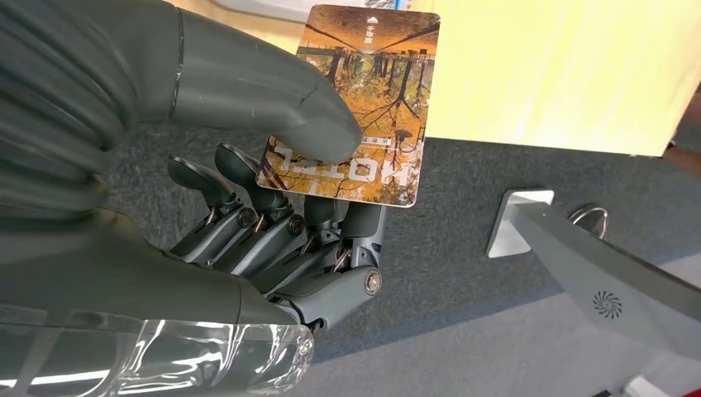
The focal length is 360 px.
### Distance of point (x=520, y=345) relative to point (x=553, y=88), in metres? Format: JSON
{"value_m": 2.07}

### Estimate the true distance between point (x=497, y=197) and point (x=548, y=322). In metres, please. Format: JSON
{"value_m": 1.07}

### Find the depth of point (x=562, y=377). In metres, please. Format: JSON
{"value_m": 2.43}

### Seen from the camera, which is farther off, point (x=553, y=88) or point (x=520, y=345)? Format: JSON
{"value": "point (x=520, y=345)"}

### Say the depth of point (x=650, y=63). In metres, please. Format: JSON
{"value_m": 0.38}

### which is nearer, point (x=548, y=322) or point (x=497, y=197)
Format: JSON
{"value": "point (x=497, y=197)"}

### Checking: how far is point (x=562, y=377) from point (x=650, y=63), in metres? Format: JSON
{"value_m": 2.71}

